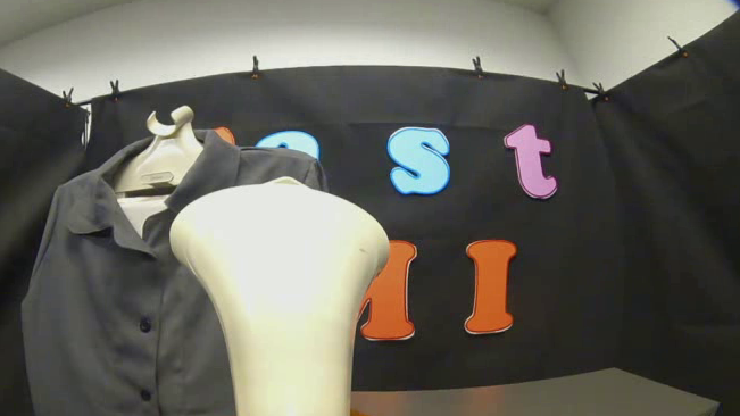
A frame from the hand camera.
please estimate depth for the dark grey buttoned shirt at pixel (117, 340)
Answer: 35.3 centimetres.
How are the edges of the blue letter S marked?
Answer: The blue S has a dark outline with a pale border around it.
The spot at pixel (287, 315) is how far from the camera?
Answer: 11.5 centimetres.
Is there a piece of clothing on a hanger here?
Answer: Yes, there is.
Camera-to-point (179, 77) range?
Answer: 143.1 centimetres.
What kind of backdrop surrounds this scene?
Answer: Black fabric hangs around the area, with pale walls showing above it.
